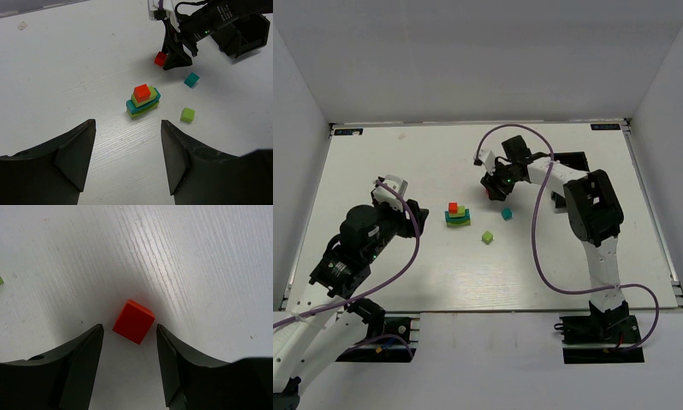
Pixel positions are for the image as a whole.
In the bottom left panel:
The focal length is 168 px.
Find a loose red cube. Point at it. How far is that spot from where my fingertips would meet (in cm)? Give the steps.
Where the fingertips would meet: at (129, 328), depth ≈ 14.9 cm
Loose red cube: at (134, 321), depth ≈ 13.0 cm
Forward = object depth - fingertip depth = 13.0 - 14.9 = -1.9 cm
Right of the fingertips ≈ 0.4 cm
Down from the fingertips ≈ -0.8 cm
Distance = √(forward² + right² + down²) = √((-1.9)² + 0.4² + (-0.8)²) = 2.1 cm
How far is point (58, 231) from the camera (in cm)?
13.8
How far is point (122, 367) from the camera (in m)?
0.16
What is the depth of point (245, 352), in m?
0.16
